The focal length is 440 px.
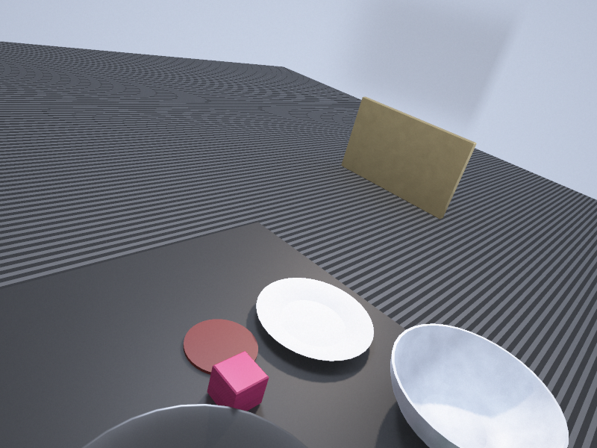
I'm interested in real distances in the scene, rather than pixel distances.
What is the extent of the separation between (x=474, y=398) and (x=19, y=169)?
2129mm

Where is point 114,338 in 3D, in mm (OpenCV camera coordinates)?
(-207, 129, 496)

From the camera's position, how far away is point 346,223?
2342mm

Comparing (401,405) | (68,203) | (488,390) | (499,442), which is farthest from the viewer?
(68,203)

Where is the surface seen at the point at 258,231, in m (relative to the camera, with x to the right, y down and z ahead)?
(-0.071, 0.014, 0.784)

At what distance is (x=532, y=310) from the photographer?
202.9 centimetres

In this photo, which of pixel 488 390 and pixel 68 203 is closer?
pixel 488 390

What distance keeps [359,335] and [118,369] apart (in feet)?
0.97

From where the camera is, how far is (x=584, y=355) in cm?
181.5

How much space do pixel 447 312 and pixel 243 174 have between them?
1367 mm

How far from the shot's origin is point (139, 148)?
253.3cm

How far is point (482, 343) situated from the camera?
55.7 cm

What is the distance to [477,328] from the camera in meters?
1.79

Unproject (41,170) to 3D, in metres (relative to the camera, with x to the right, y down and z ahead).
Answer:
(-1.188, -0.247, 2.035)

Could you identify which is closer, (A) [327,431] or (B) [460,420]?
(A) [327,431]

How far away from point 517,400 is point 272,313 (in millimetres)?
315

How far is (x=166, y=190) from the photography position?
2.17 meters

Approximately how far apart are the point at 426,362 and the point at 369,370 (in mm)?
74

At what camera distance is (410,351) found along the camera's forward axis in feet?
1.78

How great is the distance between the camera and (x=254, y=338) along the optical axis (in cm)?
54.5

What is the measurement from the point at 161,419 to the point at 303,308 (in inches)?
10.35

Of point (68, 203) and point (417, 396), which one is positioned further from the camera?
point (68, 203)

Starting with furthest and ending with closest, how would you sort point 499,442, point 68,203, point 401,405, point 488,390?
point 68,203
point 488,390
point 499,442
point 401,405
